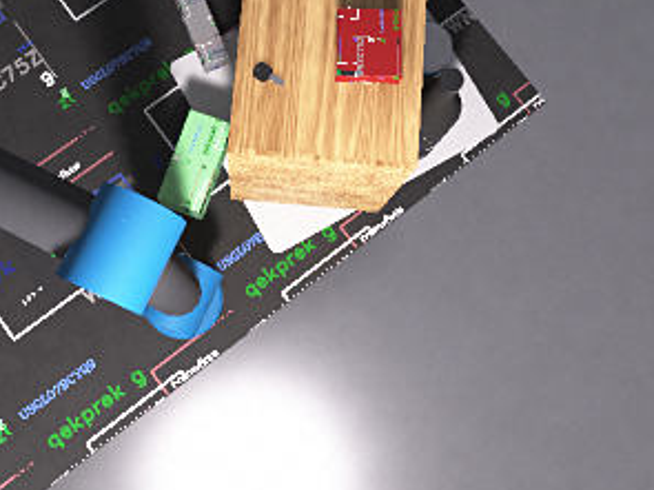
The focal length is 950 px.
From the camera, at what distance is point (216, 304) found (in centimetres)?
135.1

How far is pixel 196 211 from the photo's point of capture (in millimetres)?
1329

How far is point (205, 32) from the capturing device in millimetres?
1388

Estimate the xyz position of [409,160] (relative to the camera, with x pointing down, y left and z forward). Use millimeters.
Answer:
(-98, -95, 1104)

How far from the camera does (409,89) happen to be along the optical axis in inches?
43.86

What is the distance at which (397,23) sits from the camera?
109.6 cm

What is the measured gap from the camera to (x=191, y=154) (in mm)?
1328

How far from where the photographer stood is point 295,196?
4.392 feet

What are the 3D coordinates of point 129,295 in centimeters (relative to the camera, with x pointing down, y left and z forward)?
(4.4, 17.1, 83.0)

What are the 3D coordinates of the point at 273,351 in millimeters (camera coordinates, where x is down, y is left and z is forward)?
(247, 125, 2256)

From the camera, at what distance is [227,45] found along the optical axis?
143.2 cm

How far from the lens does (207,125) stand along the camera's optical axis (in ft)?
4.38
